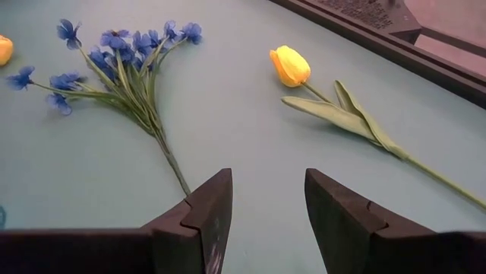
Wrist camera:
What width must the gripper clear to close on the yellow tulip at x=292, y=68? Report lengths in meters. 0.032m
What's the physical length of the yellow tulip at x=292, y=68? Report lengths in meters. 0.047m
